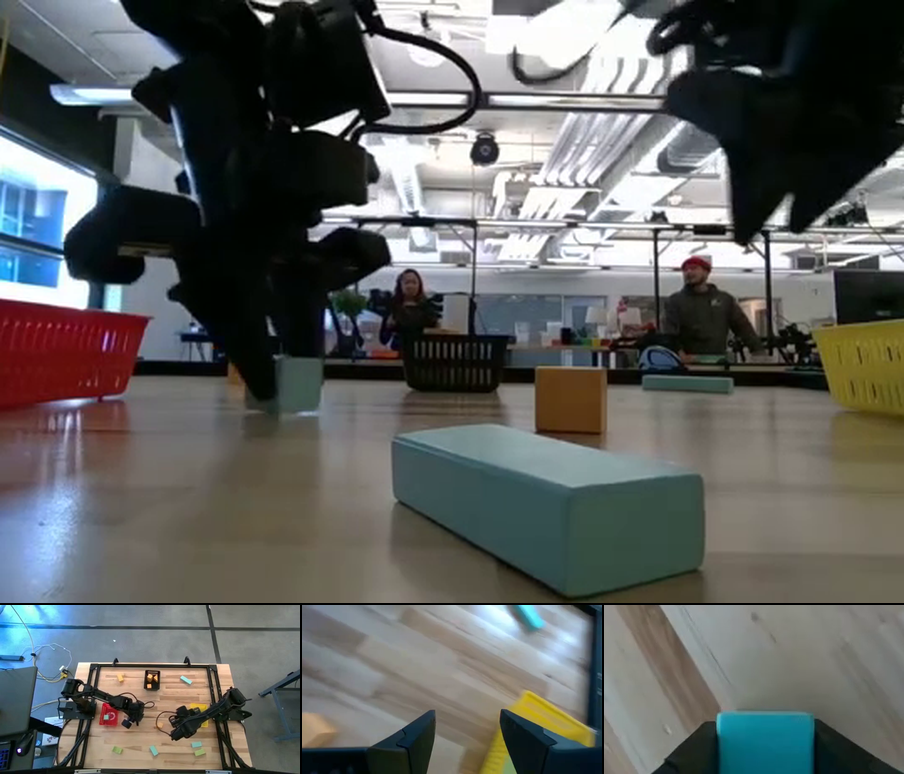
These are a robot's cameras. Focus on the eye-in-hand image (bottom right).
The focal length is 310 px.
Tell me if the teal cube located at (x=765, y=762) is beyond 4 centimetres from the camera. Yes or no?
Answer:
yes
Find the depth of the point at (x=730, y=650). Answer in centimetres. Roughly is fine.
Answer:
12 centimetres
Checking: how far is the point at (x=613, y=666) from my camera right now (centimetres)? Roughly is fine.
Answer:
12 centimetres
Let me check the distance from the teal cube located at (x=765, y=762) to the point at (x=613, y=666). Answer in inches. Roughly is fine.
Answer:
3 inches
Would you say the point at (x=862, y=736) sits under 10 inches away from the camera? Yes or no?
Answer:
yes
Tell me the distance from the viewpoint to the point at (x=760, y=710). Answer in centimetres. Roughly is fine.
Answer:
12 centimetres
